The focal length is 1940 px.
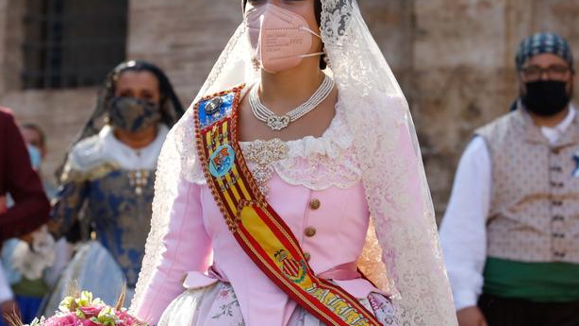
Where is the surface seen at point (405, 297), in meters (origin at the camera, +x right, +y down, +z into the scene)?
(0.31, 0.36, 5.19)

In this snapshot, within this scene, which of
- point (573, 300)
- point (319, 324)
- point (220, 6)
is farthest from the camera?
point (220, 6)

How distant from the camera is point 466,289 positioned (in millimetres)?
7496

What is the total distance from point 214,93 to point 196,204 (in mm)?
362

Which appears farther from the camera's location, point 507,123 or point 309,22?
point 507,123

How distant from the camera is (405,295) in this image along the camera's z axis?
17.0 feet

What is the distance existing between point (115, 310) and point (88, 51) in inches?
310

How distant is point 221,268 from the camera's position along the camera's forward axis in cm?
525

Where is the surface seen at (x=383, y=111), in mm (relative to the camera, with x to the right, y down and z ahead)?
(256, -139, 5274)

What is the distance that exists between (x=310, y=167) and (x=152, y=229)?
1.89 ft

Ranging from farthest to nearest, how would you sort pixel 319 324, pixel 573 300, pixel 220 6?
pixel 220 6, pixel 573 300, pixel 319 324

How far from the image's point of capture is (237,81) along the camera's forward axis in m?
5.65

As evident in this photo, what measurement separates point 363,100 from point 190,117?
1.70ft

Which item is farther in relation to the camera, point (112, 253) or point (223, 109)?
point (112, 253)

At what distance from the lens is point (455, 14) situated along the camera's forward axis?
10.9m

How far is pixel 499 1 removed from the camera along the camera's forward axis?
10.8m

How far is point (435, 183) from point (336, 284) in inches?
230

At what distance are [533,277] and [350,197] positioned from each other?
2497 mm

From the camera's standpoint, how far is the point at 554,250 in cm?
757

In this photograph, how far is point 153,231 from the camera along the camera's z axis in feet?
18.1

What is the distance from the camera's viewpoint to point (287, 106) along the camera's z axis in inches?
211

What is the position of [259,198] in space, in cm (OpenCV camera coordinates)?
(-8, 10, 520)
